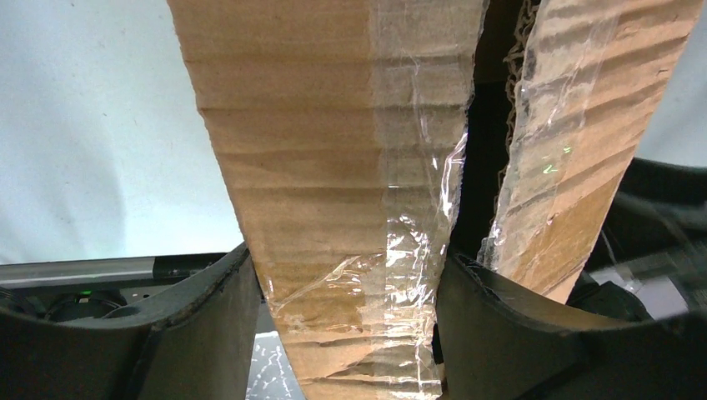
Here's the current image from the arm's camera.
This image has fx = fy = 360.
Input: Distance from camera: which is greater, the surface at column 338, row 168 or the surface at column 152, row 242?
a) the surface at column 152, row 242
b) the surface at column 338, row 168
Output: a)
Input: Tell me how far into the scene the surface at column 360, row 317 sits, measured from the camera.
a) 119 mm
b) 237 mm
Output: a)
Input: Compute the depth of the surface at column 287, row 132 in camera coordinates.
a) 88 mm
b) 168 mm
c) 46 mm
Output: a)
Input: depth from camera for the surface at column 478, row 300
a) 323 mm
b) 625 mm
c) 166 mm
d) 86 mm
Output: d)
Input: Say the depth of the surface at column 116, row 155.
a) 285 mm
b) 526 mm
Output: a)
